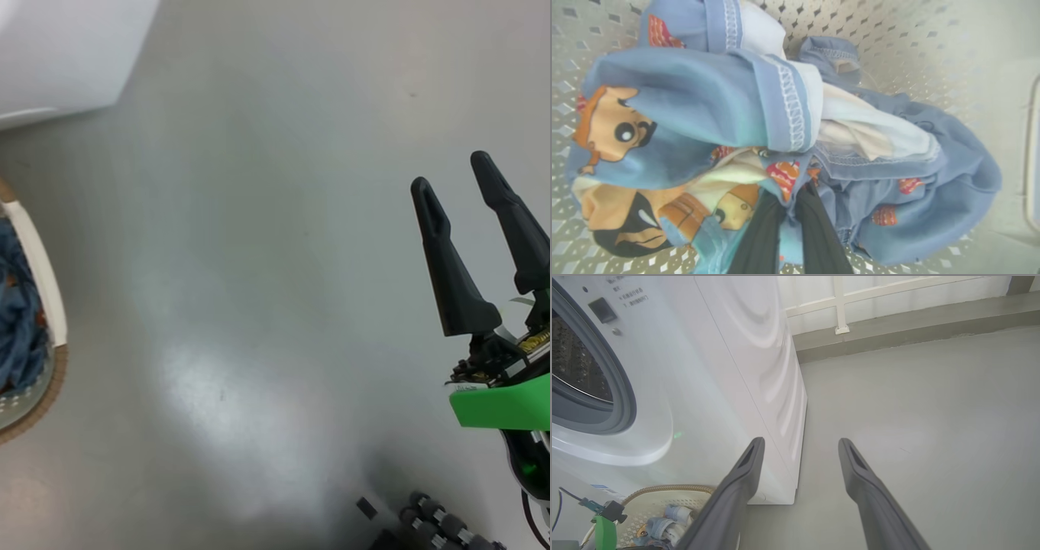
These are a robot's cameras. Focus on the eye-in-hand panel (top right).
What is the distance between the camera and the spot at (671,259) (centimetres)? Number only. 15.2
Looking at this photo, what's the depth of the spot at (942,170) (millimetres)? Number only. 109
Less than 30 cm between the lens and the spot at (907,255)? Yes.
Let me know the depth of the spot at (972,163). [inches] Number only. 4.3
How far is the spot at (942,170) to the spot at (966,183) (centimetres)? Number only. 2.4
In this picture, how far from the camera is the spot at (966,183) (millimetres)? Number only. 116
